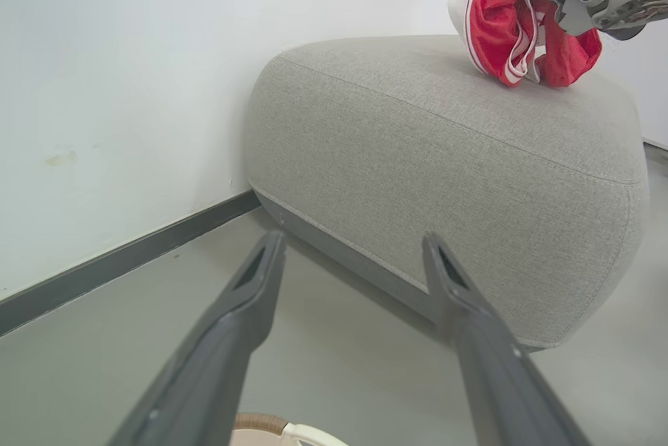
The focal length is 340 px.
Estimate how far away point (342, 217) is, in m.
0.49
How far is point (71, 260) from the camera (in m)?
0.45
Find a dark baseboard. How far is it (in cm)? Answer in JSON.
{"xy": [75, 286], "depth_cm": 46.7}
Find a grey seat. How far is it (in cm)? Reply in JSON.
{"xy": [447, 159], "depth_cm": 38.8}
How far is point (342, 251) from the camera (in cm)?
53.5
